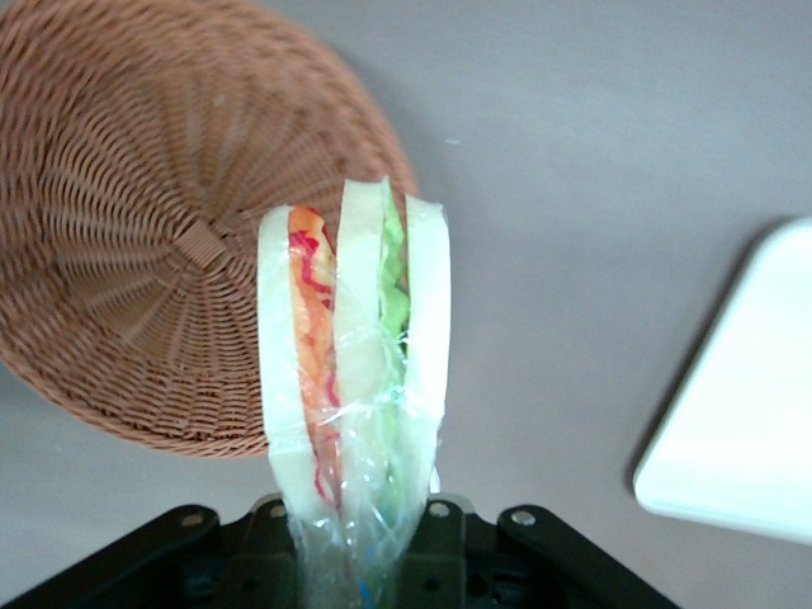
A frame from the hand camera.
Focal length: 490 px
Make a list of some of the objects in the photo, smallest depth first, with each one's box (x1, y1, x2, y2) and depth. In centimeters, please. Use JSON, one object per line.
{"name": "brown wicker basket", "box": [0, 0, 416, 457], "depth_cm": 30.7}
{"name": "white plastic tray", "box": [634, 219, 812, 544], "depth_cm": 41.0}

